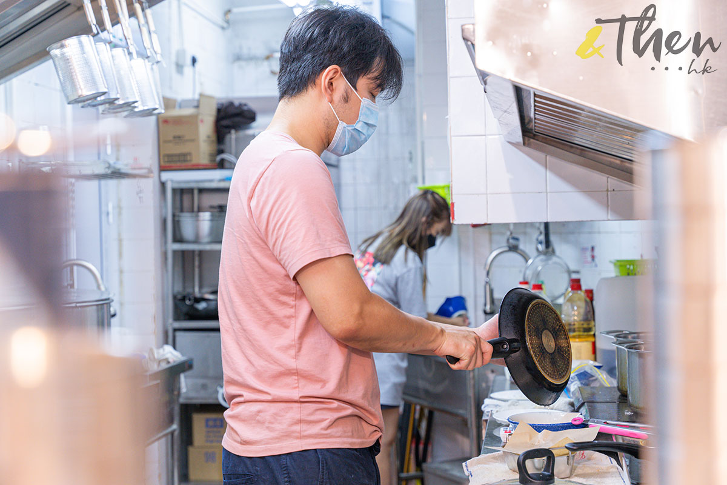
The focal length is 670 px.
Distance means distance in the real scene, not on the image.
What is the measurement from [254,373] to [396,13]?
4.19 meters

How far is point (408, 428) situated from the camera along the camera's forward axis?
12.1 ft

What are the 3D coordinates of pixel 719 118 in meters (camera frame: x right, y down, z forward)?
(0.65, -0.23, 1.22)

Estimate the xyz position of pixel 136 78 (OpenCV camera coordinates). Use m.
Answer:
(-0.79, -0.57, 2.34)

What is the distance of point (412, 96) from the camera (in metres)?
5.27

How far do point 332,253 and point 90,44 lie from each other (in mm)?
1329

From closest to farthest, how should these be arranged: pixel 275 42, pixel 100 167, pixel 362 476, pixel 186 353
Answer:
pixel 362 476
pixel 100 167
pixel 186 353
pixel 275 42

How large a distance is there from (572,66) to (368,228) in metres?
3.97

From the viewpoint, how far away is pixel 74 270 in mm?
481

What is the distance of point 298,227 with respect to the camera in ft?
3.58

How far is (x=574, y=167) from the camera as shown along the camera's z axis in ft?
7.32

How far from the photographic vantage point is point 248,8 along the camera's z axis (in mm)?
5176

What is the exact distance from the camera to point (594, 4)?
1.16 m

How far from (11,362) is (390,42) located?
3.79 ft

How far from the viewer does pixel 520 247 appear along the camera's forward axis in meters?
3.83

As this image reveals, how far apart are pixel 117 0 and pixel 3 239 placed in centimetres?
205

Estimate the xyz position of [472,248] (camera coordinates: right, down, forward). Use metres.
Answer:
(0.64, 0.04, 3.96)

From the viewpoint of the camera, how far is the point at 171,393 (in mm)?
2830

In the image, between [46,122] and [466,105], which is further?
[466,105]

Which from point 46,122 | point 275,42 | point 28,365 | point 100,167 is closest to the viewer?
point 28,365

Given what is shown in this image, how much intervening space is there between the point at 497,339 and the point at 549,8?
23.8 inches

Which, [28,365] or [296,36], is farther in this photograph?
[296,36]

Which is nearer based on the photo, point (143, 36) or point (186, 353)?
point (143, 36)
